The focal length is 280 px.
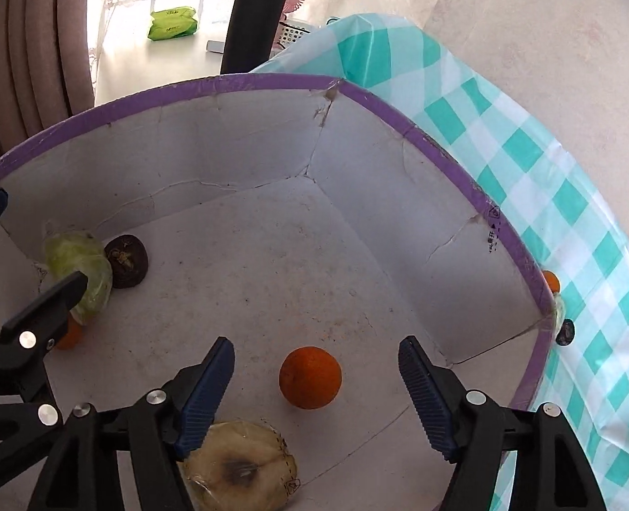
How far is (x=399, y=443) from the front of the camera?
167 mm

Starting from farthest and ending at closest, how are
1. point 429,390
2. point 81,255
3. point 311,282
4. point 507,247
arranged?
point 311,282 → point 507,247 → point 81,255 → point 429,390

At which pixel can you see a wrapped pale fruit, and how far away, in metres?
[242,469], 0.111 metres

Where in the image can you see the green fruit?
(81, 266)

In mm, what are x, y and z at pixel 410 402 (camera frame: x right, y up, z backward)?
(74, -112, -186)

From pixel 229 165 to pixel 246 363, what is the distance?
0.531 ft

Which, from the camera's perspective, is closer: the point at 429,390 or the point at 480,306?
the point at 429,390

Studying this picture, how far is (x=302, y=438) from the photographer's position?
0.513 feet

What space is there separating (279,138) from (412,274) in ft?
0.540

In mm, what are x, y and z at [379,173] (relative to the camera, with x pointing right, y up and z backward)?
(54, 68, -222)

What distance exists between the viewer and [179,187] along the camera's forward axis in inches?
8.43

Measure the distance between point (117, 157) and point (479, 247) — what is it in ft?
0.862

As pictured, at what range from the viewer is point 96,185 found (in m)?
0.155

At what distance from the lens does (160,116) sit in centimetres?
15.4

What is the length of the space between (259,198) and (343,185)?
0.080 meters

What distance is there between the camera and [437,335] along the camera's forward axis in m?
0.216

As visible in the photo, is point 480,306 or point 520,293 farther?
point 480,306

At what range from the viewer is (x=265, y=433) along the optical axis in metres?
0.130

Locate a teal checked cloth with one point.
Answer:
(588, 288)

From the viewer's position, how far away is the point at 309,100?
0.208 m
